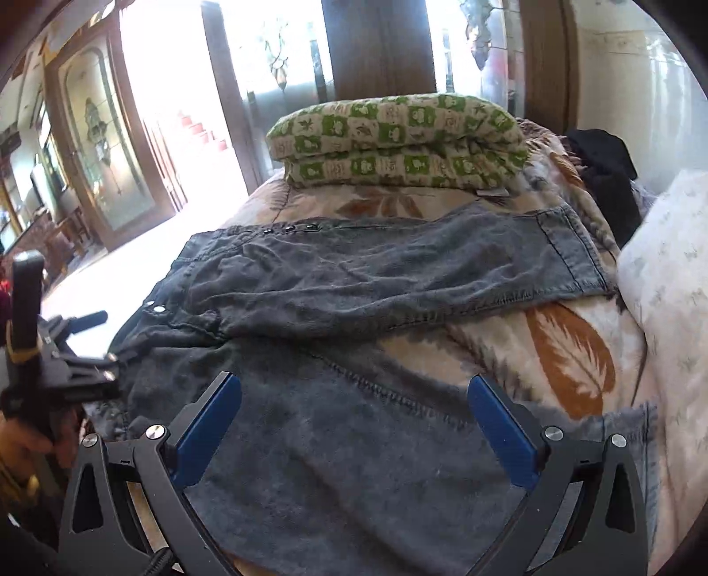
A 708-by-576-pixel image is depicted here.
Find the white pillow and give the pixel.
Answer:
[663,283]

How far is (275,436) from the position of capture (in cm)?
18.9

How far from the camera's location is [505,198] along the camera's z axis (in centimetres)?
39.0

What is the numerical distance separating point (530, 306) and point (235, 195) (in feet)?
6.11

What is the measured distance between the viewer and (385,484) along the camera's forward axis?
15.6 centimetres

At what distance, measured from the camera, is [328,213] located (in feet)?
1.30

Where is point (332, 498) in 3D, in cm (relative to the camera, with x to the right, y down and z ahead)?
(-1.3, 14.1, 15.1)

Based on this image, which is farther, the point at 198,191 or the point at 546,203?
the point at 198,191

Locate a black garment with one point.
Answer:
(606,176)

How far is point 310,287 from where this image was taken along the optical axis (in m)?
0.28

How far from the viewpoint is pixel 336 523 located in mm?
139

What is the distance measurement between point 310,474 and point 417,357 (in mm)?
132

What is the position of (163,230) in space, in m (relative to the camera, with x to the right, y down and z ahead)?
(-1.308, -0.449, 1.531)

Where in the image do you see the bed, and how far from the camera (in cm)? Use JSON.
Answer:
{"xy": [571, 353], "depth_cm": 20.1}

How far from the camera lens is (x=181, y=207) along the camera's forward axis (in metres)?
1.71

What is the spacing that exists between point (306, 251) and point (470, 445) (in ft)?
0.89

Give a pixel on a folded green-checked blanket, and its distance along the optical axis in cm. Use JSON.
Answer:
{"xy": [398, 141], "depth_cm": 38.6}

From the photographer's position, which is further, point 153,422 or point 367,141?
point 367,141

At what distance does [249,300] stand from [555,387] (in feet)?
0.99

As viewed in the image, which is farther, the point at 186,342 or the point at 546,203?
the point at 546,203

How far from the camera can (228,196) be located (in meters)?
1.67
